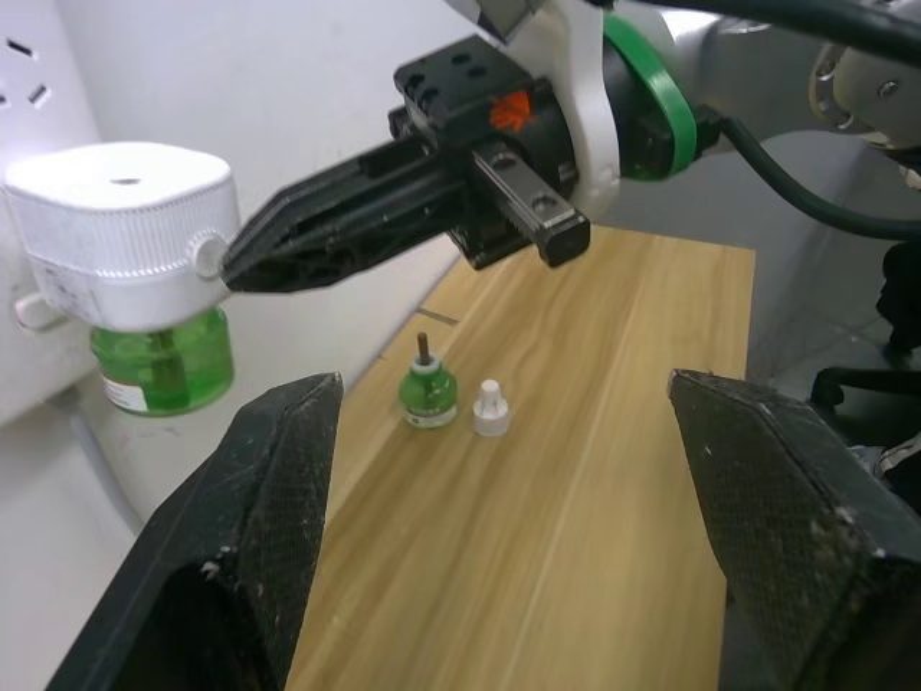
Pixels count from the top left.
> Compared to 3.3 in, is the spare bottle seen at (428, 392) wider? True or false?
False
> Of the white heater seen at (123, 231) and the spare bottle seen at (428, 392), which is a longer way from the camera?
The spare bottle
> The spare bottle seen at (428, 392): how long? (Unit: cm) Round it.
7 cm
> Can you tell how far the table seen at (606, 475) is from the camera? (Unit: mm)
387 mm
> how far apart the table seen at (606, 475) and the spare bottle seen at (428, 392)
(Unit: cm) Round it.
14 cm
